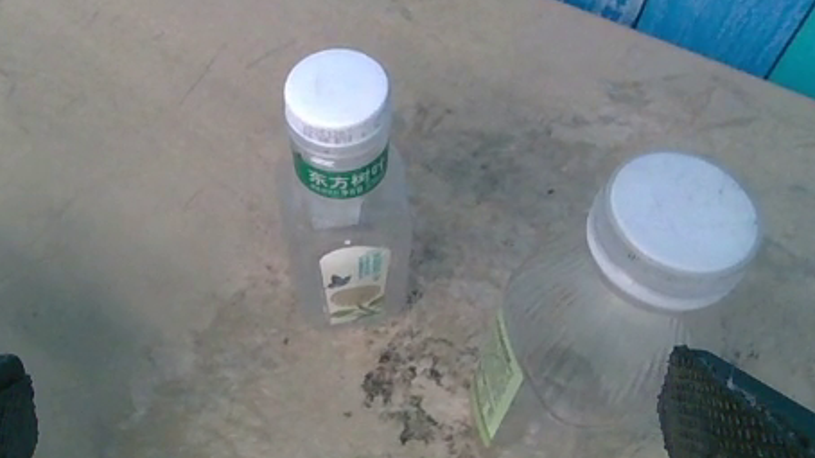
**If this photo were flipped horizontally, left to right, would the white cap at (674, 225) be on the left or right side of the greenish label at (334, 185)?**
Left.

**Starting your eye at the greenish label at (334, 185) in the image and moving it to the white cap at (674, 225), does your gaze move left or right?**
Right.

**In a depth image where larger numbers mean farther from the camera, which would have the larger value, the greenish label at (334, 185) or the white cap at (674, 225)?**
The greenish label.

